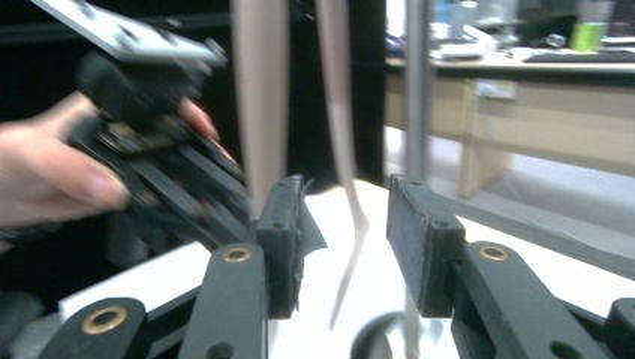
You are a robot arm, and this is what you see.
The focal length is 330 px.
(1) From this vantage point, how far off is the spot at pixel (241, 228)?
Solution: 0.17 m
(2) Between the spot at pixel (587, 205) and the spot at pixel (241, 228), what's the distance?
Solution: 2.14 m
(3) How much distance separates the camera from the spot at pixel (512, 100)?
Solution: 1.48 m
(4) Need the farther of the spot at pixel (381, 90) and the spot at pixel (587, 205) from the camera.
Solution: The spot at pixel (587, 205)
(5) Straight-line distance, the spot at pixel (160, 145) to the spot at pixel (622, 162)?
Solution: 1.73 m
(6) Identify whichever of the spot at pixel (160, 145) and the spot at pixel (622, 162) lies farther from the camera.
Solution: The spot at pixel (622, 162)
